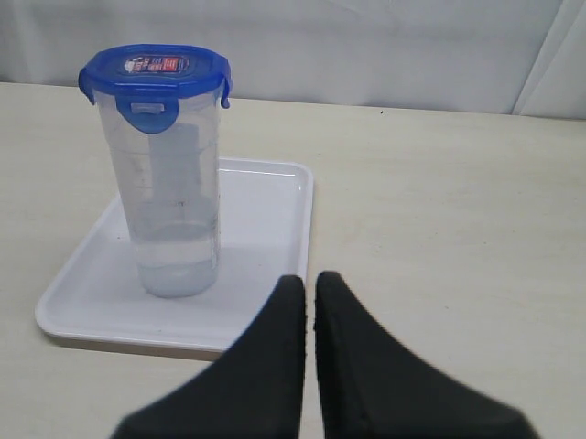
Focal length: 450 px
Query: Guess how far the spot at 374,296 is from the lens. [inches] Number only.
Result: 15.1
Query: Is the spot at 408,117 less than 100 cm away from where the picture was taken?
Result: Yes.
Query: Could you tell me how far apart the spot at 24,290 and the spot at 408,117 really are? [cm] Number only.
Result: 55.6
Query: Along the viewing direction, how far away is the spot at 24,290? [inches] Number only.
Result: 14.8
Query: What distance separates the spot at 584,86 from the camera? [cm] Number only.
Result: 65.4
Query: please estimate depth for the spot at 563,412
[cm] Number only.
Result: 30.9
